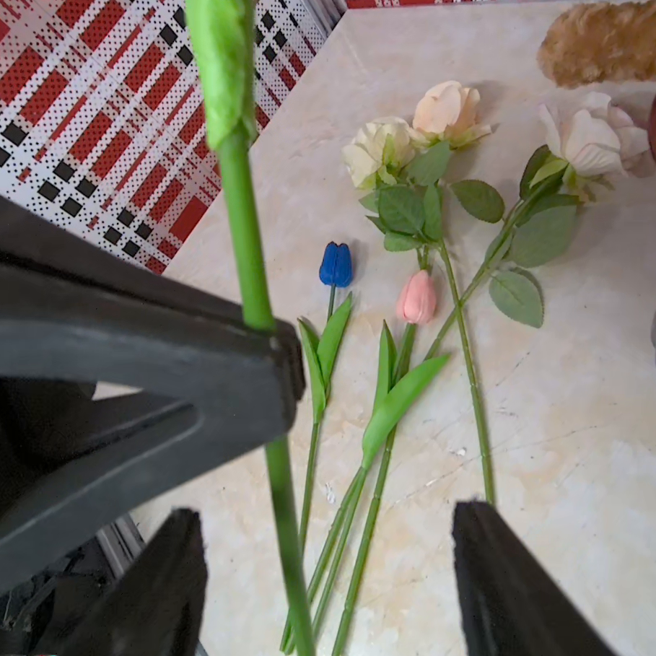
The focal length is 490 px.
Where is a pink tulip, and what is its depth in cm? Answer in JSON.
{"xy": [418, 294], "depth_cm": 43.0}
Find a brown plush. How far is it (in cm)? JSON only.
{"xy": [625, 41], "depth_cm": 38.3}
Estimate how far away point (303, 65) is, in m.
0.854
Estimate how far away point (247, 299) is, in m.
0.079
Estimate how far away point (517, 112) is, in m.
0.509
